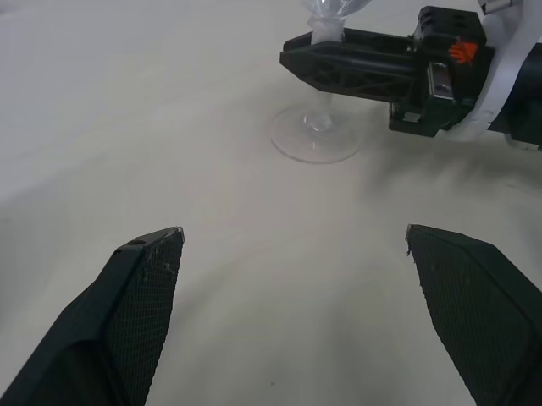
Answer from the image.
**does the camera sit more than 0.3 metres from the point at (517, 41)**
No.

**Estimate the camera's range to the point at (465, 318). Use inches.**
I'd estimate 2.9 inches.

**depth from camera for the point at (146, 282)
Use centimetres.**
Approximately 7.5 centimetres.

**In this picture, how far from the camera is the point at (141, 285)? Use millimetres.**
It's roughly 72 millimetres from the lens.

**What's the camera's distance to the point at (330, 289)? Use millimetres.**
Maybe 165 millimetres.

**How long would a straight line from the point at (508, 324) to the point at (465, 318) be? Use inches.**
Approximately 0.5 inches.

